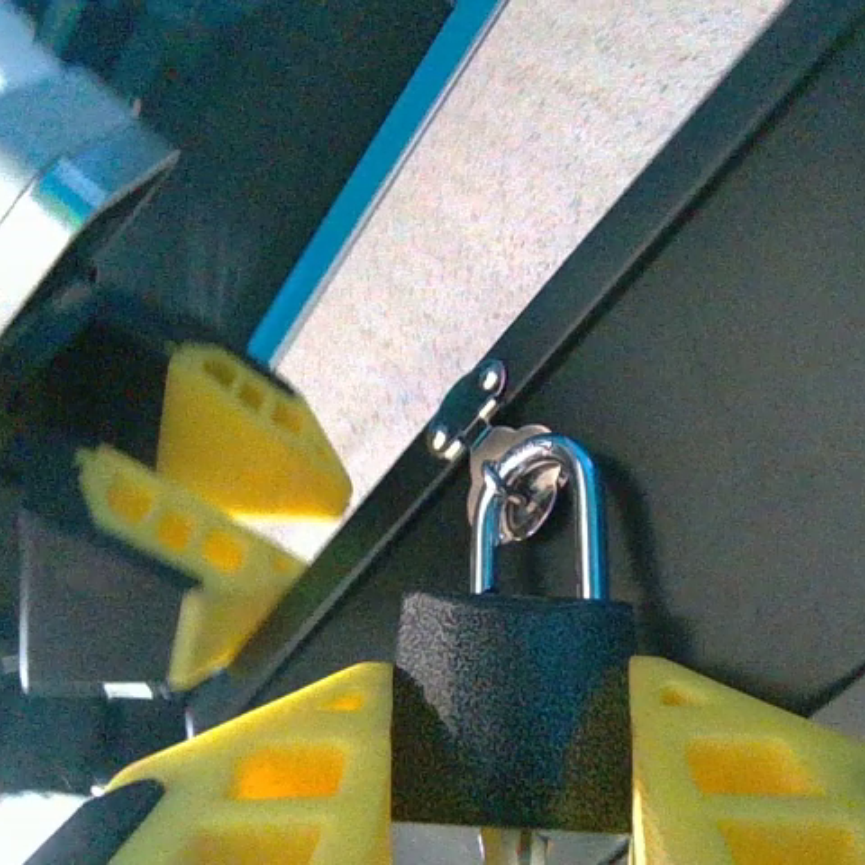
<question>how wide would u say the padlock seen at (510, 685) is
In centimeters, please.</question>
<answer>2.9 cm</answer>
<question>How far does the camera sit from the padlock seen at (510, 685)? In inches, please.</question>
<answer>3.2 in</answer>
